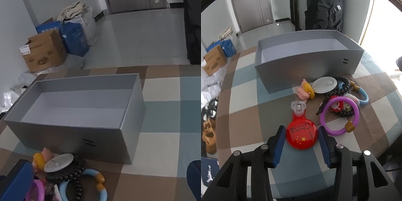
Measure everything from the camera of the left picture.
Determine whether the point at <70, 48> is positioned farther from the camera than the point at <51, 90>. Return a boolean.
true
What's the camera's distance to the point at <94, 12>? I need it in centimetres. Number only.
228
What's the depth of the point at <122, 43> in this frame? I need it in centimetres. Number only.
153
how far away is the point at <155, 197> from the point at <122, 43>
I need it in centimetres. Number only.
150
Of the two, the point at <173, 74> and the point at <104, 52>, which one is farther back?
point at <104, 52>
Looking at this photo, what's the depth of the point at <155, 197>? I need it in centimetres. Number only.
16
